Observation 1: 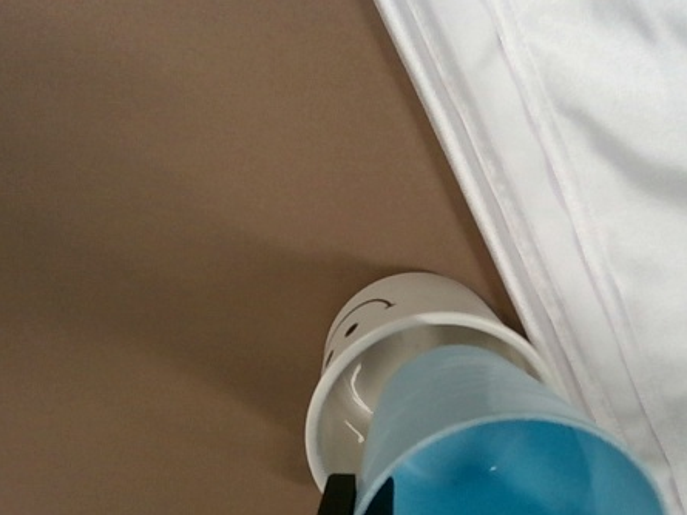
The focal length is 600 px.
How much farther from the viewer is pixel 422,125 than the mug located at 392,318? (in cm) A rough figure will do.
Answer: Approximately 4 centimeters
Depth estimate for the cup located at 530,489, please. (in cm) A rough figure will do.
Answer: Approximately 19 centimeters
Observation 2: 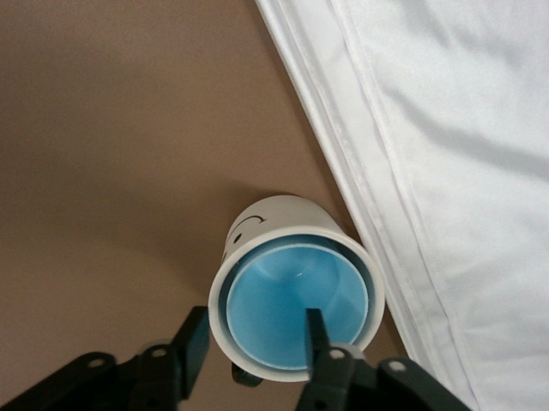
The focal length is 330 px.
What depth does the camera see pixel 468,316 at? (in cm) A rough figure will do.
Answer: Approximately 31 centimeters
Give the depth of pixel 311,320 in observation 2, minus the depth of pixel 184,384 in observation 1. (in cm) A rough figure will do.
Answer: -14 centimeters
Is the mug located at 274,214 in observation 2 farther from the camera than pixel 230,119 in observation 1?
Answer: Nope
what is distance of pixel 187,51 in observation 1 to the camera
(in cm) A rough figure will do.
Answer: Approximately 26 centimeters
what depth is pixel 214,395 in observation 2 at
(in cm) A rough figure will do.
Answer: Approximately 30 centimeters
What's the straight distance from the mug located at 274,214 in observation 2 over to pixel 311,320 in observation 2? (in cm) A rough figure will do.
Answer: Approximately 7 centimeters
